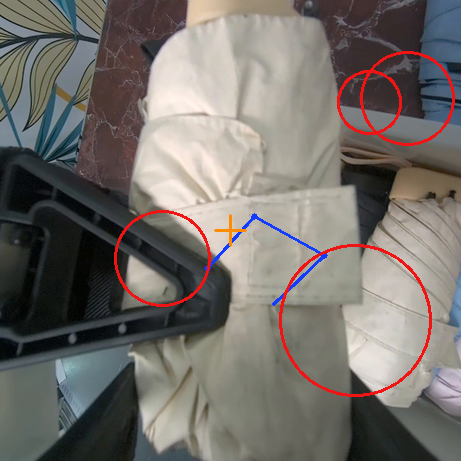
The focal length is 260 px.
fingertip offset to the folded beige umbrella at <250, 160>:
Right by 0.4 cm, up by 7.1 cm, forward by 1.2 cm.
